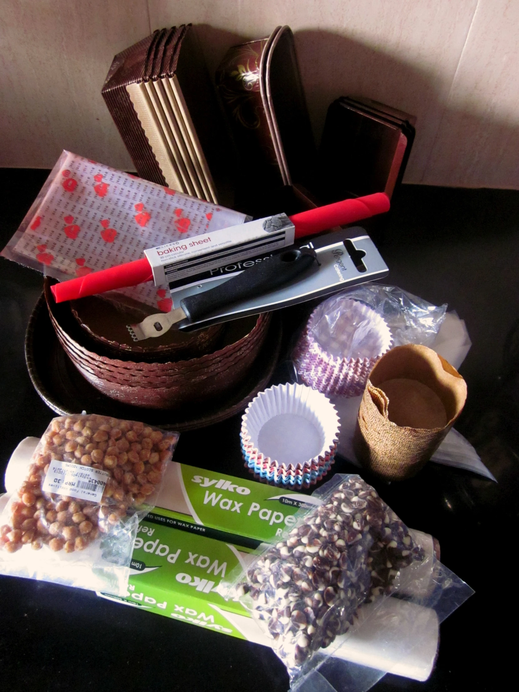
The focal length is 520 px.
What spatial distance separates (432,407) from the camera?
57 cm

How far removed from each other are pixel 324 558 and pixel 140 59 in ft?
1.93

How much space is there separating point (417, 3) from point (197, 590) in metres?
0.73

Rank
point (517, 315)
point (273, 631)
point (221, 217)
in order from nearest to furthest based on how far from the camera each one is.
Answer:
point (273, 631), point (221, 217), point (517, 315)

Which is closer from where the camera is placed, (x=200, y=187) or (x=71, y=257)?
(x=71, y=257)

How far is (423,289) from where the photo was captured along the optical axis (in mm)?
787

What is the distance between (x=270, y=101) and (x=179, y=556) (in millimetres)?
534

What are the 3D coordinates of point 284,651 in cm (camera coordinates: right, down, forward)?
(2, 26, 43)

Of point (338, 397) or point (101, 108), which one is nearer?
point (338, 397)

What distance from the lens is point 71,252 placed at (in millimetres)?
586

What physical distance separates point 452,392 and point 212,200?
0.41 m

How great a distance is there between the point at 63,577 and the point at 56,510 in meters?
0.06

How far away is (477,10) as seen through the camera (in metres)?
0.66

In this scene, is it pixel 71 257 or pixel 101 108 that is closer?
pixel 71 257

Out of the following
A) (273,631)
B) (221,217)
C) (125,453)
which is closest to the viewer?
(273,631)

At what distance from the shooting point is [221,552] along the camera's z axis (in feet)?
1.59

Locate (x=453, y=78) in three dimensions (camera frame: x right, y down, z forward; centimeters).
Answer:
(28, -38, 73)

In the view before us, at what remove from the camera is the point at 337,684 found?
1.48 feet

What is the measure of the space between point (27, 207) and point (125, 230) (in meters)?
0.34

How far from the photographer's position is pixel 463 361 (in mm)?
702

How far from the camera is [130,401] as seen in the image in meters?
0.56

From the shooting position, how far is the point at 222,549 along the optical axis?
49 cm

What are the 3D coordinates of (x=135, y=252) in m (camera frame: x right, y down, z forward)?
(-0.15, -0.11, 0.60)
